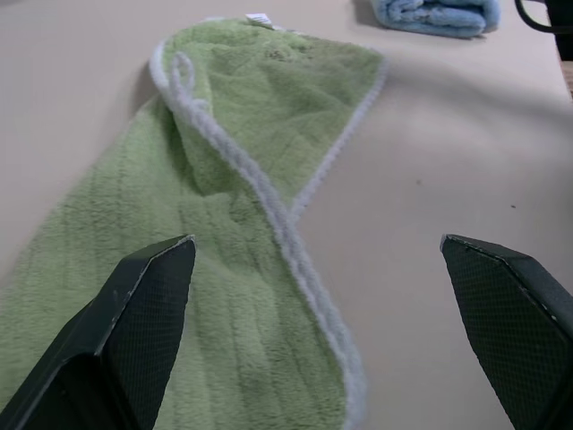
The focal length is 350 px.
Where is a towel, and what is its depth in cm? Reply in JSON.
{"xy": [450, 18], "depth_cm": 41.5}
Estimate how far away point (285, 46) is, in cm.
35.5
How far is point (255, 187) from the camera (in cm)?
19.3
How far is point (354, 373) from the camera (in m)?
0.134
